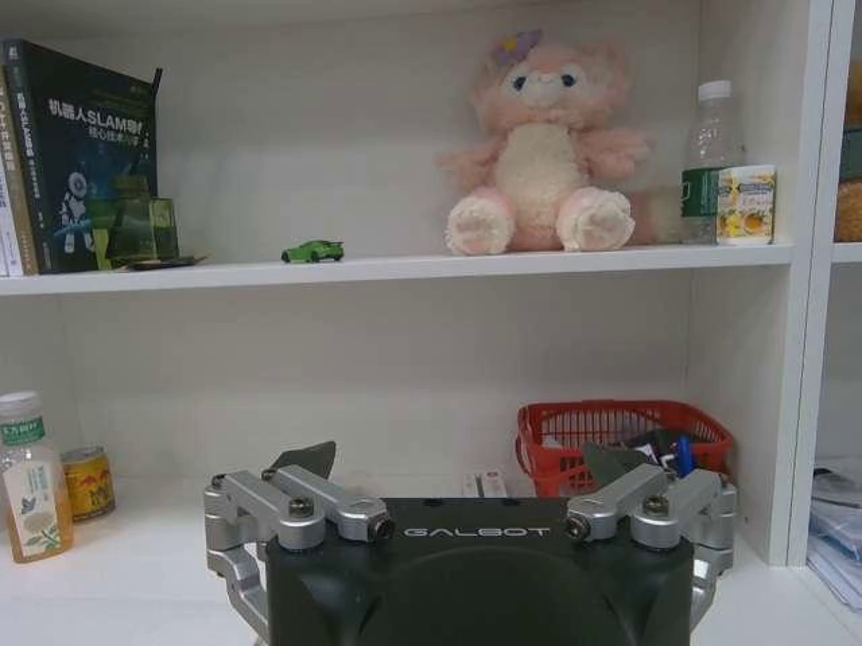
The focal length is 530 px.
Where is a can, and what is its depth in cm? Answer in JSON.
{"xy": [88, 482], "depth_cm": 71.6}
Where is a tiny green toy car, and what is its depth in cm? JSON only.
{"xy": [313, 250], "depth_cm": 59.8}
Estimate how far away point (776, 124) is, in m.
0.531
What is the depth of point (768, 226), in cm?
53.7
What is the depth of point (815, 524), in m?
0.589
